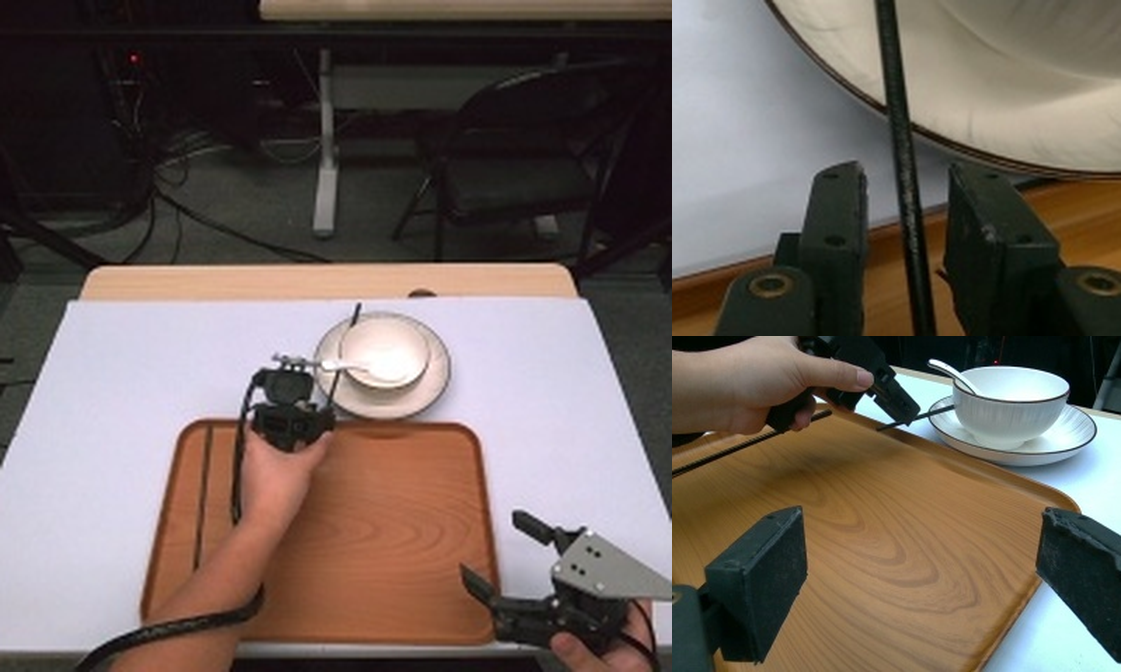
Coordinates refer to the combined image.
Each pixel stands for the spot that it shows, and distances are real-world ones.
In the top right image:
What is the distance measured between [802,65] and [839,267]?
0.094 meters

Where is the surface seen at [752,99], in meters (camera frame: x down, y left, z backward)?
(-0.019, 0.041, -0.149)

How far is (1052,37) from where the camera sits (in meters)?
0.118

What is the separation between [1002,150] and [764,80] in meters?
0.071

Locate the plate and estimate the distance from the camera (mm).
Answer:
(1086, 121), 160 mm

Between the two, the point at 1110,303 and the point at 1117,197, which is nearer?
the point at 1110,303

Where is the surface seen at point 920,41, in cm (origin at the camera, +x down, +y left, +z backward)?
(-3.8, -0.7, -16.0)

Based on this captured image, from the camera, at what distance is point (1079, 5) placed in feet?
0.347

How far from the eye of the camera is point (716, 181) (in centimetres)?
13.7

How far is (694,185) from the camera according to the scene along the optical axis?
135 millimetres

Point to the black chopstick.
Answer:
[908,200]

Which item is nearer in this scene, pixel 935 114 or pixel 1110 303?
pixel 1110 303

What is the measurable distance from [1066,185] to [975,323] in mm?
73

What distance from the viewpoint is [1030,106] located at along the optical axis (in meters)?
0.161

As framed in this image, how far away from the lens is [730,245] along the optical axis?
0.431ft

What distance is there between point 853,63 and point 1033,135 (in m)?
0.056

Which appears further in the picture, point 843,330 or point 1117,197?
point 1117,197

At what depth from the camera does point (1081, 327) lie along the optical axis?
62mm

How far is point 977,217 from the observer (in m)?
0.082
